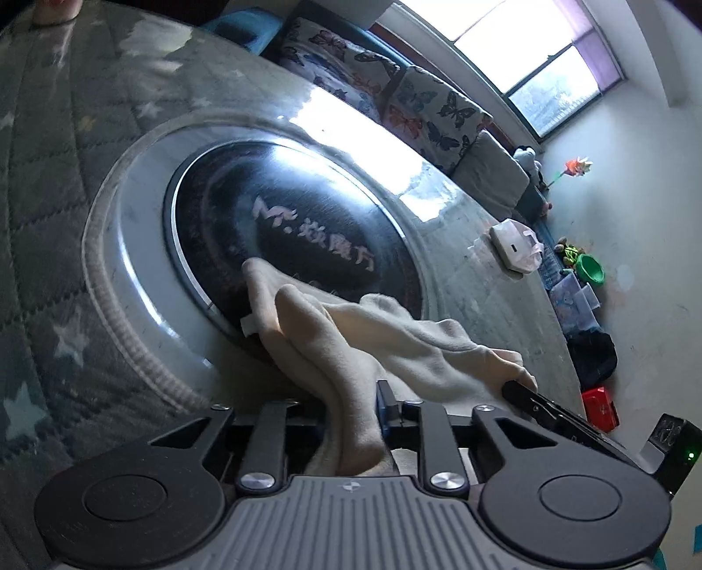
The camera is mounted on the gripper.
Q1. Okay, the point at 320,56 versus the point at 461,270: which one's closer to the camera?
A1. point at 461,270

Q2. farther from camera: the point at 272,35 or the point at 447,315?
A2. point at 272,35

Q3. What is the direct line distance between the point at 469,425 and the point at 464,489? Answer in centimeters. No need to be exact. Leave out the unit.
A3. 4

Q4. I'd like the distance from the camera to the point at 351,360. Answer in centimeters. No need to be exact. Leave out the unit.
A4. 14

